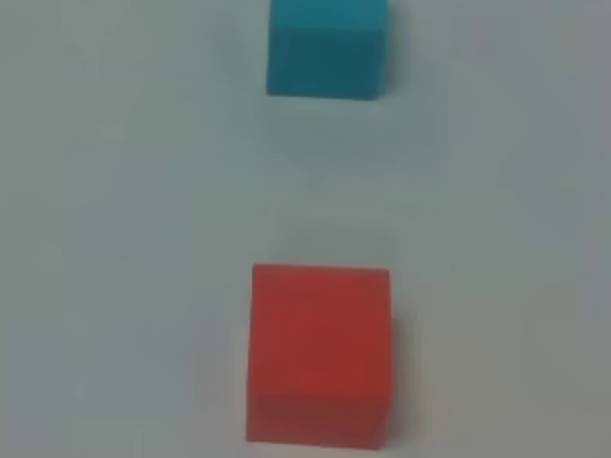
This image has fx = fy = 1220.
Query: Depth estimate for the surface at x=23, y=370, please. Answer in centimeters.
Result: approx. 37.5 centimeters
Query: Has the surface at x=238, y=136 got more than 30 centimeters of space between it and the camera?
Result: yes
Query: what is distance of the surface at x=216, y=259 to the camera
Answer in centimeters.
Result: approx. 40.2 centimeters
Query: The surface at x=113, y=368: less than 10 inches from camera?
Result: no
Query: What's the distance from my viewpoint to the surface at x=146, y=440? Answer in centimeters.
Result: approx. 36.6 centimeters
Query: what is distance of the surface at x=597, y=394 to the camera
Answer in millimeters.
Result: approx. 386 millimeters
